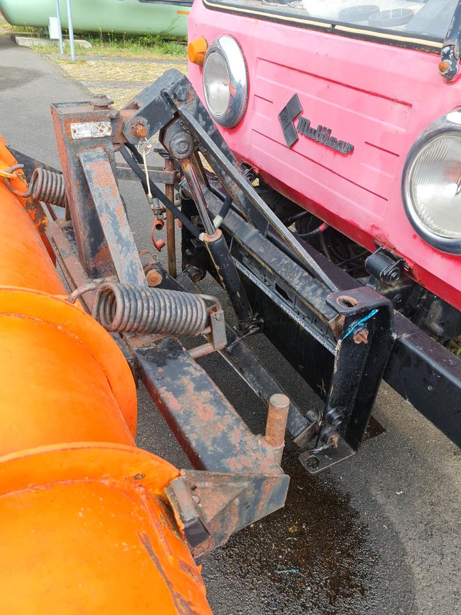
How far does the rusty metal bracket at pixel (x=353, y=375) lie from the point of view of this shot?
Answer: Close to 145 cm.
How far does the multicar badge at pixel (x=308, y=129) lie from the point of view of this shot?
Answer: Close to 158 cm.
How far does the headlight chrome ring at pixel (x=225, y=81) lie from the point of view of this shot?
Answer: Close to 178 cm.
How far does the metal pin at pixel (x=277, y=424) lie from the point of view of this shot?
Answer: Close to 120 cm.
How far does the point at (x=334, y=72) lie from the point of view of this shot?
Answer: Close to 148 cm.
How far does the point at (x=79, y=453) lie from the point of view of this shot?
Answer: Close to 94 cm.
